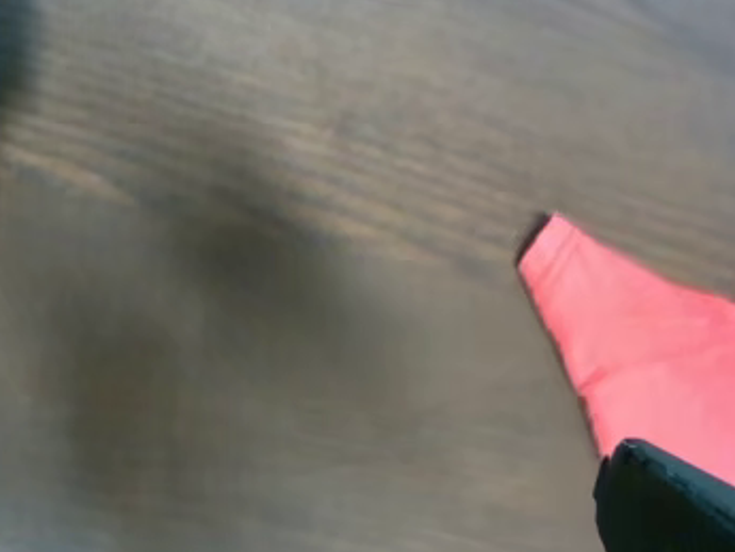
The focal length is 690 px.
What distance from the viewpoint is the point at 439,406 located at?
33.0 cm

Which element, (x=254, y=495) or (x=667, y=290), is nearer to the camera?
(x=254, y=495)

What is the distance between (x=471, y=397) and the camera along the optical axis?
13.25 inches

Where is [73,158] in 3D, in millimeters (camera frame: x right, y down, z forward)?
(-142, -56, 317)

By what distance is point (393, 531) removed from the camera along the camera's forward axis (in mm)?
300

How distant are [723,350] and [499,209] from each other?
0.455 feet

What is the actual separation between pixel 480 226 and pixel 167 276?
16.7 centimetres

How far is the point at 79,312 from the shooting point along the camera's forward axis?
29.0 cm

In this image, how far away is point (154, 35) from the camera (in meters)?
0.359

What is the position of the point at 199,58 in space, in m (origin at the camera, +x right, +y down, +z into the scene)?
(-0.092, -0.118, 0.362)

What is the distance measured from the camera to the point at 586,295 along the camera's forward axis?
1.246 ft

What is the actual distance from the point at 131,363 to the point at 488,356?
16.9 centimetres

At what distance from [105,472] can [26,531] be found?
3.5cm

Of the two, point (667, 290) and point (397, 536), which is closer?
point (397, 536)

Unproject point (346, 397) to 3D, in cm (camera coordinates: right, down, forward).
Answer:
(-1.1, 5.4, 31.6)

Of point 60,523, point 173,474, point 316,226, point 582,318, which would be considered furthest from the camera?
point 582,318

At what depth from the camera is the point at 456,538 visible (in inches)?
12.14

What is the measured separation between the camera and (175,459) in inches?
11.06

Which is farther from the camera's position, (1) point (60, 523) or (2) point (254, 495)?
(2) point (254, 495)

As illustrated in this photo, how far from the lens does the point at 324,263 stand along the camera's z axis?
338 millimetres

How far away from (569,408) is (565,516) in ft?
0.165

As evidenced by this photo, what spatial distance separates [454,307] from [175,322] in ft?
0.450

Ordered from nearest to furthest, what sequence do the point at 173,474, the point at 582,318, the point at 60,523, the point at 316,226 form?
the point at 60,523 < the point at 173,474 < the point at 316,226 < the point at 582,318
